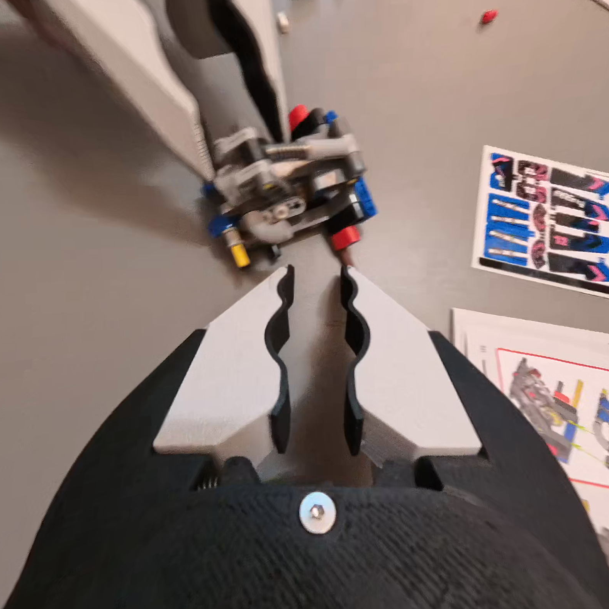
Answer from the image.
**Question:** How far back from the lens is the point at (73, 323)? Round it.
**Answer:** 0.15 metres

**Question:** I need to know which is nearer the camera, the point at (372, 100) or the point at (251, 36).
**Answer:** The point at (251, 36)

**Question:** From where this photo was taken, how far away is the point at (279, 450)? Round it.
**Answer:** 0.08 metres

